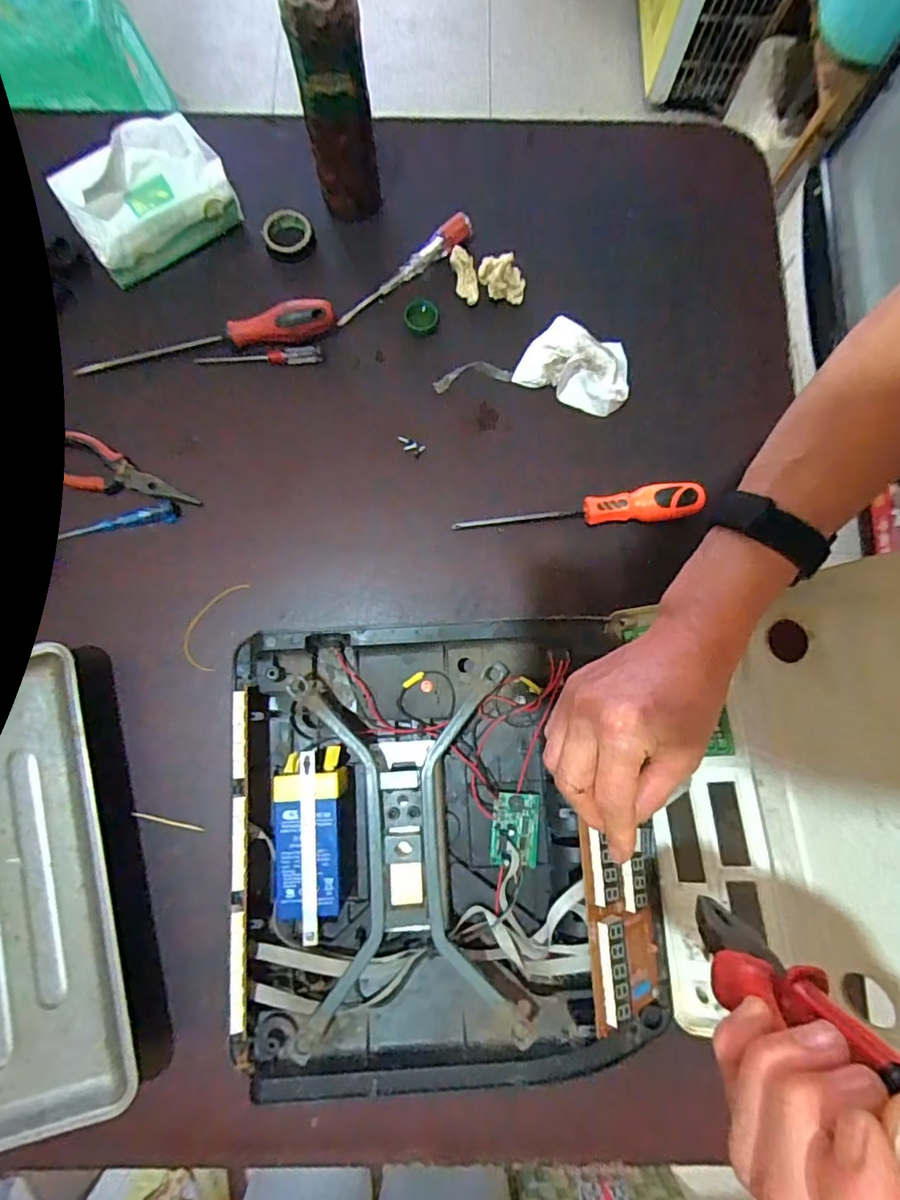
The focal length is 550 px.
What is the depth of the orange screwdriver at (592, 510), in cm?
50.2
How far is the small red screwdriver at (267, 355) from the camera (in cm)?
53.4
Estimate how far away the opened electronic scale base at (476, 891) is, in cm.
42.7
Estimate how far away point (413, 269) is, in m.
0.540
